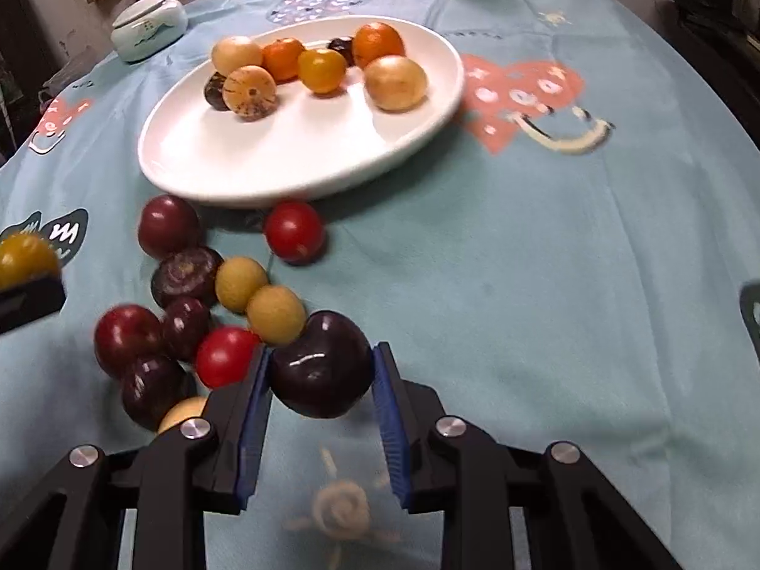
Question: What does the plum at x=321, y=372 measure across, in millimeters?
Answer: Around 32 mm across.

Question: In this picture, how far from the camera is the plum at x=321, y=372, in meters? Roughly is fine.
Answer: Maybe 0.11 m.

